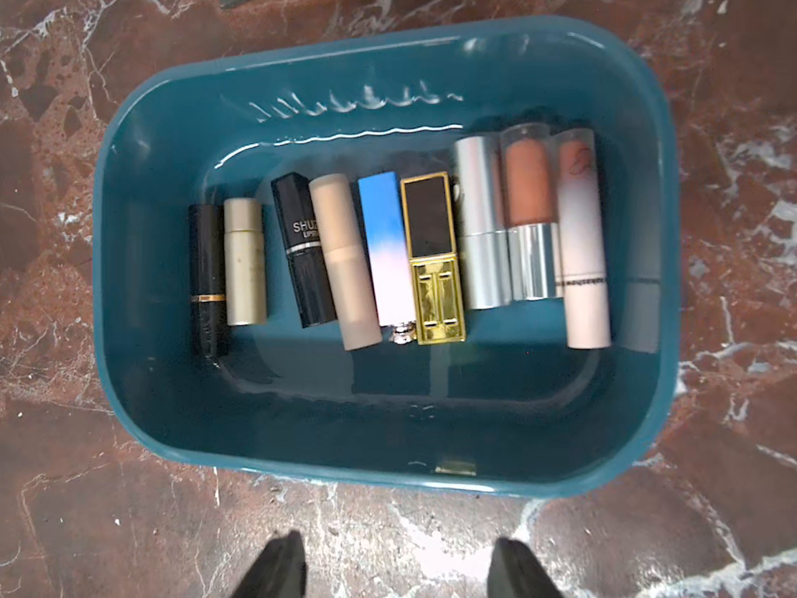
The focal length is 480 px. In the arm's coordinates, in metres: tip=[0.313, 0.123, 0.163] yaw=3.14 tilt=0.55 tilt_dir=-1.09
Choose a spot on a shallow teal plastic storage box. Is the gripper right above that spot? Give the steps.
Shallow teal plastic storage box: pixel (511, 413)
Going straight down, the gripper lands at: (478, 395)
Gap right in the picture ≈ 0.016 m
Gap up in the picture ≈ -0.006 m
Picture right, in the arm's axes = (cos(yaw), sin(yaw)) = (cos(3.14), sin(3.14)) = (-1.000, 0.002)
Picture up, in the arm's axes = (-sin(yaw), cos(yaw)) = (-0.002, -1.000)
Move = gap right * picture right + gap up * picture up = 0.016 * (-1.000, 0.002) + (-0.006) * (-0.002, -1.000) = (-0.016, 0.006) m
Target = tip + move = (0.313, 0.123) + (-0.016, 0.006) = (0.297, 0.129) m
Distance to move = sqrt((-0.016)^2 + 0.006^2) = 0.017 m
Lined up (within 0.02 m)? 0.017 < 0.02, so yes
